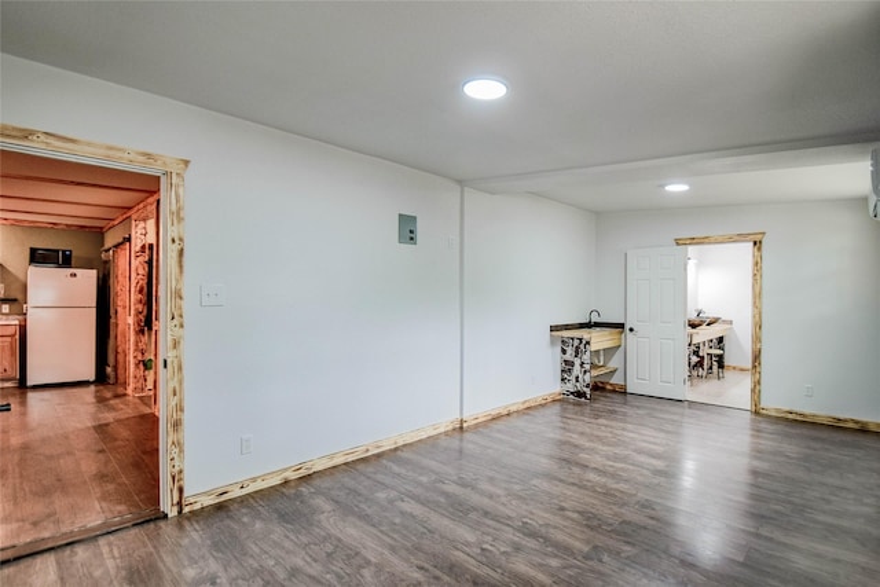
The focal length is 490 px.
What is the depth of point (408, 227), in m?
4.281
